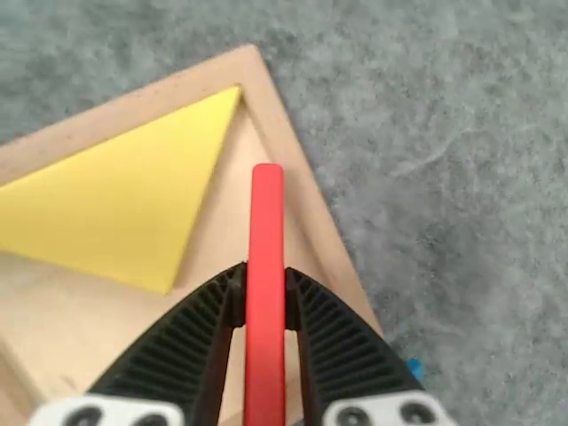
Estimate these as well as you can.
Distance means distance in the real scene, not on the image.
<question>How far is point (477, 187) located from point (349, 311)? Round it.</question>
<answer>That's roughly 9 cm.</answer>
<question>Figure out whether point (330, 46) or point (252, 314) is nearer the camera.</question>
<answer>Point (252, 314), it seems.</answer>
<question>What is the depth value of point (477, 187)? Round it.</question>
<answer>16 cm from the camera.</answer>
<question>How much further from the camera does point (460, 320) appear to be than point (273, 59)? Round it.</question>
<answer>Roughly 3 cm farther from the camera.</answer>
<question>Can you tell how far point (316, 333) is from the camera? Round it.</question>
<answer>About 10 cm from the camera.</answer>
